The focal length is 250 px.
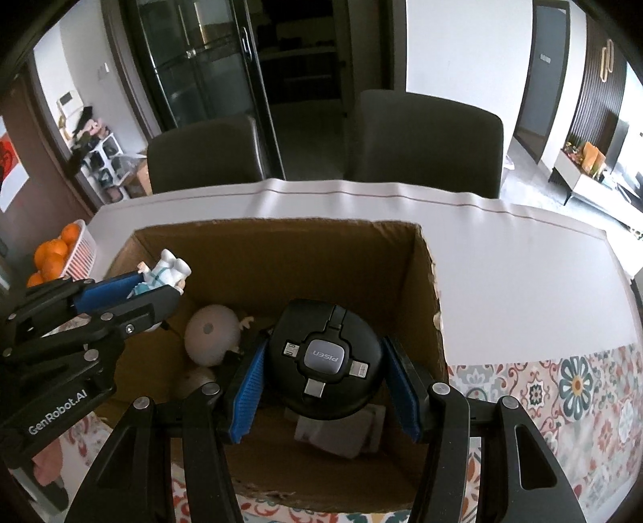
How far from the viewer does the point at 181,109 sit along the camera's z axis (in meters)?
1.083

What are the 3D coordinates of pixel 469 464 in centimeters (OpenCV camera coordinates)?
(14.9, 19.1, 16.6)

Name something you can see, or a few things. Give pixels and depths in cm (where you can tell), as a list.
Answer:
- flat white packet [342,431]: 16.5 cm
- open brown cardboard box [426,282]: 12.3 cm
- patterned floral cloth [563,386]
- pale round ball-like toy [211,334]: 22.5 cm
- white-covered table [523,274]: 27.7 cm

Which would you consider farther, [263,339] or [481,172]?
[481,172]

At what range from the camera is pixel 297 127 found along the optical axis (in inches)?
82.34

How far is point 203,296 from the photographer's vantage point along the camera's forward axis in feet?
0.828

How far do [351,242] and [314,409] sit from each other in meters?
0.099

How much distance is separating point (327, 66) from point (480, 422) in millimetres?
3053

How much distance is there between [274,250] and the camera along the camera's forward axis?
16.9 cm

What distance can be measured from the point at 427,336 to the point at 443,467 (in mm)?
77

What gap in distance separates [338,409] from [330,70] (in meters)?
3.046

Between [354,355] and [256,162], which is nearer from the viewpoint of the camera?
[354,355]

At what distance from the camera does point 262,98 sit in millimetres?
1046

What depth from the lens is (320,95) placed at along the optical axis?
2.313 meters

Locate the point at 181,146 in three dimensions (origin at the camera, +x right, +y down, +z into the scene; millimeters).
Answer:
(-340, -308, 453)

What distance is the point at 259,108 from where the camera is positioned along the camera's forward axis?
3.613 feet

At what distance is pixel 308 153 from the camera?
1766mm

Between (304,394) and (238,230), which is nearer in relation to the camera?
(304,394)
